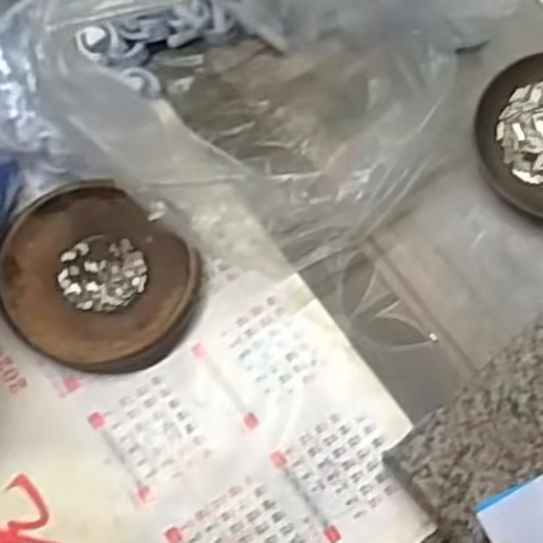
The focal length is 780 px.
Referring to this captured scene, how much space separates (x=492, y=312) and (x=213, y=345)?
171 mm

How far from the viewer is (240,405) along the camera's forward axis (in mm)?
467

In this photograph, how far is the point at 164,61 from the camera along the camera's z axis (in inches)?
22.09

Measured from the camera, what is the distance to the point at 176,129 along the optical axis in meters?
0.533

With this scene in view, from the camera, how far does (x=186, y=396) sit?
1.555ft

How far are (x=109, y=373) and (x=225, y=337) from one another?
7.0 centimetres

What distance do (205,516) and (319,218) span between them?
18.5cm

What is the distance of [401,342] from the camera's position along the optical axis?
464mm

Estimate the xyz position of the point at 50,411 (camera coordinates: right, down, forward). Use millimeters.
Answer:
(-126, 85, 485)

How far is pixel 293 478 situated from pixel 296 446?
19 millimetres

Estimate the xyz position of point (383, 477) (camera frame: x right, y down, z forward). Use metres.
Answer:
(0.064, 0.119, 0.435)

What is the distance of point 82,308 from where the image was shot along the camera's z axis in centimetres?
49.5

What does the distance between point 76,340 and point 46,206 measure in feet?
0.286

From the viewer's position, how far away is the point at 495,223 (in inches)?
19.02

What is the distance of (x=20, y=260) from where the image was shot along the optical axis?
50.6 cm

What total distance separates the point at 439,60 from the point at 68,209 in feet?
0.790

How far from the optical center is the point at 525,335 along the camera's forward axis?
43.0 centimetres

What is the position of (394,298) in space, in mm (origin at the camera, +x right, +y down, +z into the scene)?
(76, 17, 476)
